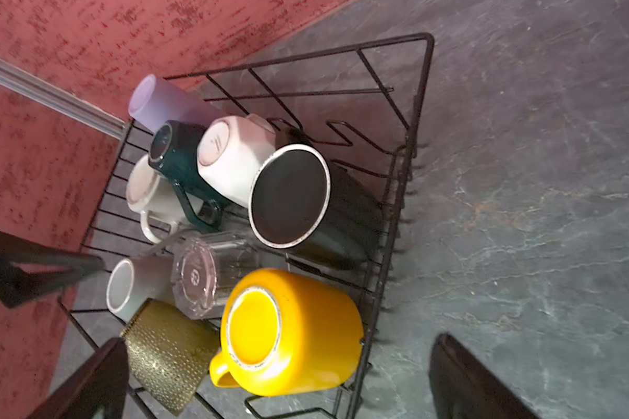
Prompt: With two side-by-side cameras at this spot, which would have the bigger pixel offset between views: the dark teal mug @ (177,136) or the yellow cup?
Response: the yellow cup

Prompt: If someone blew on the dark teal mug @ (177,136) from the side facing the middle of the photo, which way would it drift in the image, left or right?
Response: left

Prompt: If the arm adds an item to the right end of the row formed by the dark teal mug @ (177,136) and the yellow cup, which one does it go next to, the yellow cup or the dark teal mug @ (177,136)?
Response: the yellow cup

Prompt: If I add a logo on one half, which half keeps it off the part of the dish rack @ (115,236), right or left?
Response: right

